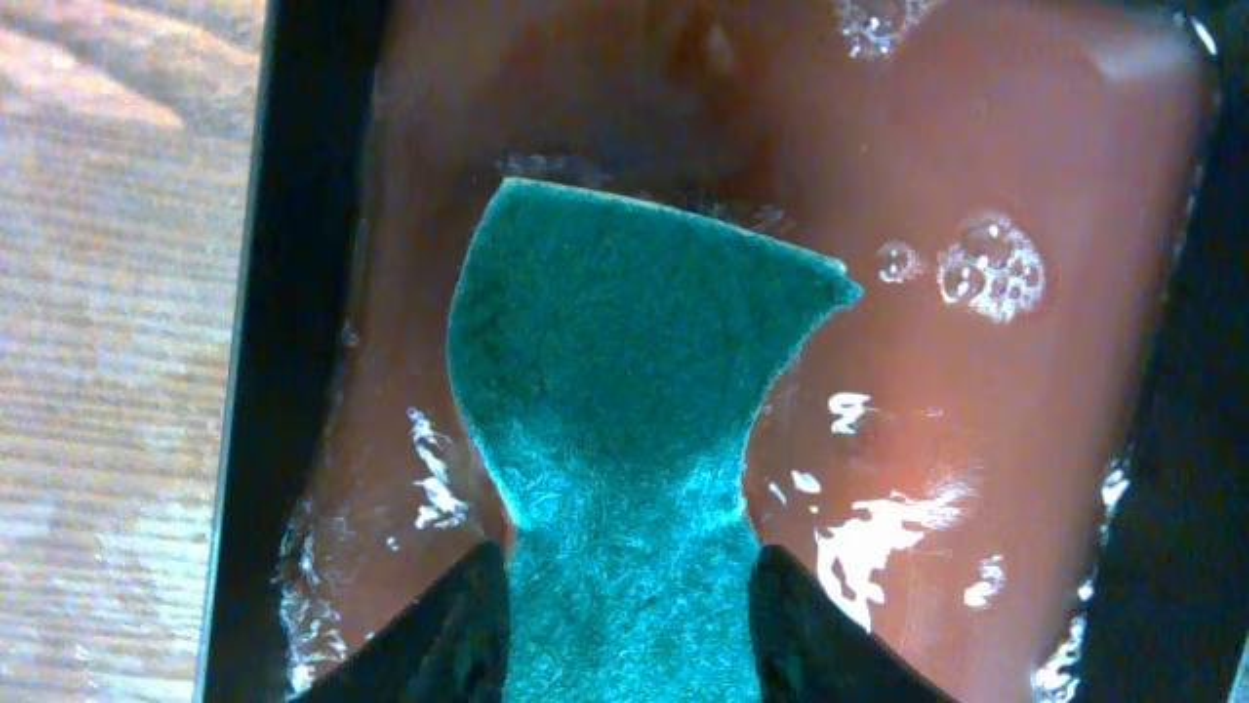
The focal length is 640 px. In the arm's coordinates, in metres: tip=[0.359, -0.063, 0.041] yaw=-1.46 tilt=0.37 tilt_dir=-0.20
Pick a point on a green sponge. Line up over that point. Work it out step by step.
Green sponge: at (639, 311)
Going straight down, the gripper lands at: (614, 541)
Offset right in the picture ≈ 0.003 m
Offset up in the picture ≈ 0.040 m
Picture right, in the arm's axes = (cos(yaw), sin(yaw)) = (cos(-1.46), sin(-1.46)) = (0.111, -0.994)
Picture up, in the arm's axes = (-sin(yaw), cos(yaw)) = (0.994, 0.111)
Move = offset right × picture right + offset up × picture up = 0.003 × (0.111, -0.994) + 0.040 × (0.994, 0.111) = (0.040, 0.001) m
Goal = tip + move = (0.359, -0.063) + (0.040, 0.001) = (0.399, -0.062) m
Length of the move = √(0.040² + 0.001²) = 0.040 m
Lined up before the move (within 0.02 m)? 0.040 ≥ 0.02, so no
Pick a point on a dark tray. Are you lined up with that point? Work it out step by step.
Dark tray: at (1168, 612)
Going straight down, the gripper lands at: (614, 541)
Offset right in the picture ≈ 0.119 m
Offset up in the picture ≈ -0.023 m
Picture right, in the arm's axes = (cos(yaw), sin(yaw)) = (cos(-1.46), sin(-1.46)) = (0.111, -0.994)
Picture up, in the arm's axes = (-sin(yaw), cos(yaw)) = (0.994, 0.111)
Move = offset right × picture right + offset up × picture up = 0.119 × (0.111, -0.994) + (-0.023) × (0.994, 0.111) = (-0.010, -0.121) m
Goal = tip + move = (0.359, -0.063) + (-0.010, -0.121) = (0.349, -0.184) m
Length of the move = √((-0.010)² + (-0.121)²) = 0.121 m
Lined up (within 0.02 m)? 0.121 ≥ 0.02, so no
